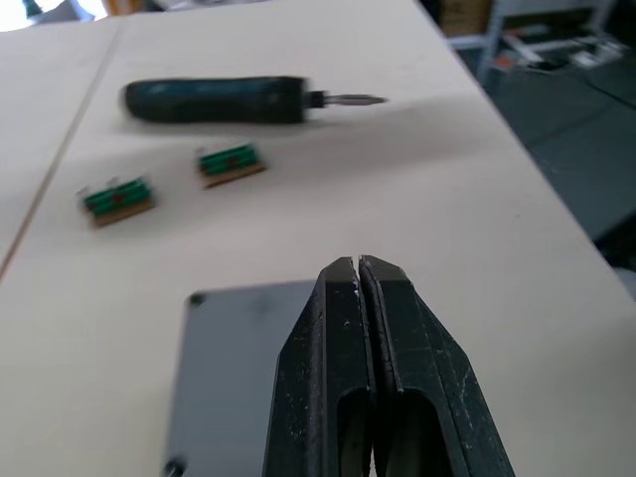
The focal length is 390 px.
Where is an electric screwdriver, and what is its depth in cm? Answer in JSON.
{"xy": [270, 99], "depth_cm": 31.9}
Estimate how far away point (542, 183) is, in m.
0.285
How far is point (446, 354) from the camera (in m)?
0.064
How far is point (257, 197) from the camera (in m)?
0.287
